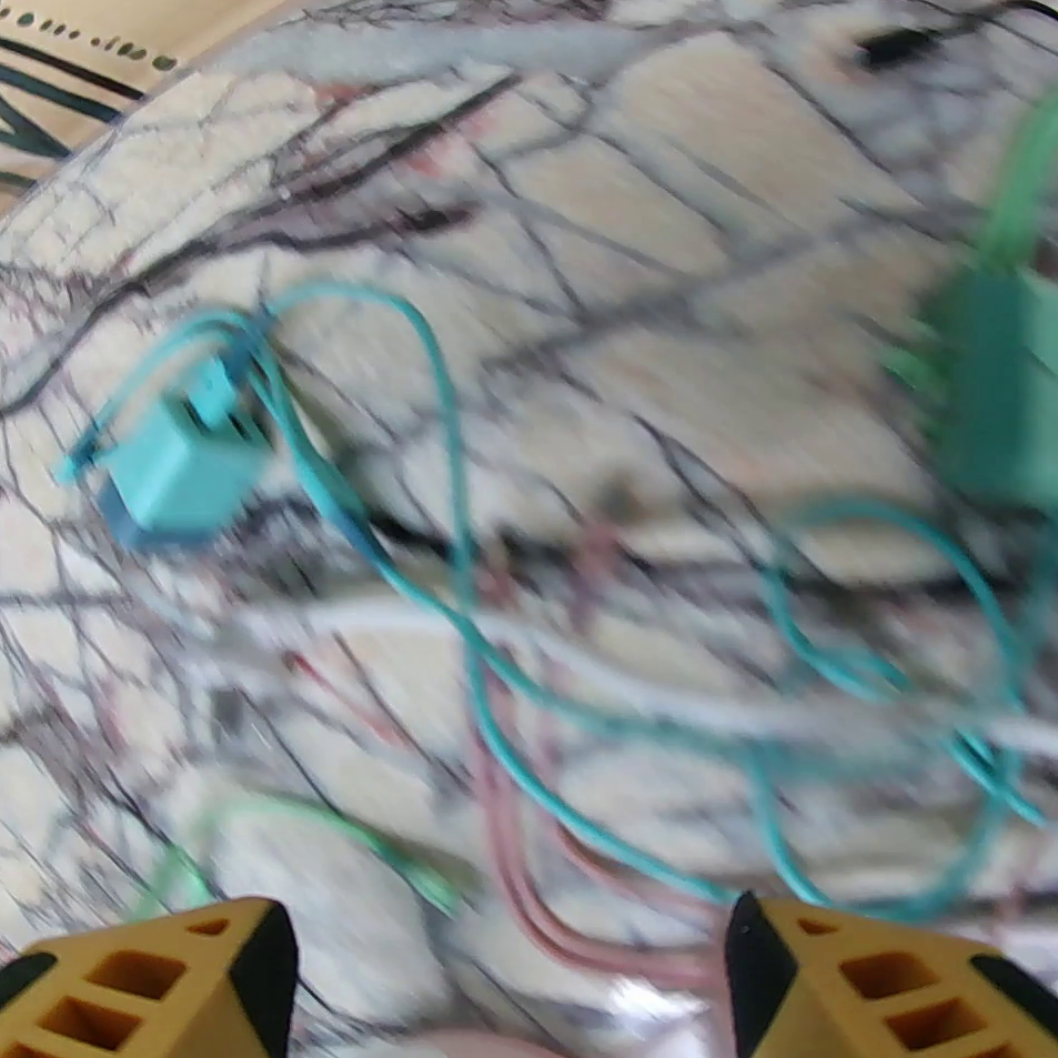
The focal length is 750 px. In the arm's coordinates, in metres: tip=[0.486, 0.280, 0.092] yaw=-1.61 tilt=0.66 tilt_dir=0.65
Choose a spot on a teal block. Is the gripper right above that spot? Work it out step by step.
Teal block: pixel (182, 473)
Spot straight below the gripper: (693, 726)
Gap right in the image ~ -0.134 m
Gap up in the image ~ 0.064 m
Image right, in the arm's axes = (cos(yaw), sin(yaw)) = (cos(-1.61), sin(-1.61)) = (-0.039, -0.999)
Image up, in the arm's axes = (-sin(yaw), cos(yaw)) = (0.999, -0.039)
Move = gap right * image right + gap up * image up = -0.134 * (-0.039, -0.999) + 0.064 * (0.999, -0.039) = (0.069, 0.131) m
Target = tip + move = (0.486, 0.280) + (0.069, 0.131) = (0.555, 0.411) m
Length of the move = sqrt(0.069**2 + 0.131**2) = 0.148 m
Lined up (within 0.02 m)? 0.148 >= 0.02, so no
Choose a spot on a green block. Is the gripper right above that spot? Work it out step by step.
Green block: pixel (1044, 406)
Spot straight below the gripper: (693, 726)
Gap right in the image ~ 0.075 m
Gap up in the image ~ 0.067 m
Image right, in the arm's axes = (cos(yaw), sin(yaw)) = (cos(-1.61), sin(-1.61)) = (-0.039, -0.999)
Image up, in the arm's axes = (-sin(yaw), cos(yaw)) = (0.999, -0.039)
Move = gap right * image right + gap up * image up = 0.075 * (-0.039, -0.999) + 0.067 * (0.999, -0.039) = (0.064, -0.078) m
Target = tip + move = (0.486, 0.280) + (0.064, -0.078) = (0.550, 0.202) m
Length of the move = sqrt(0.064**2 + (-0.078)**2) = 0.101 m
Lined up (within 0.02 m)? 0.101 >= 0.02, so no
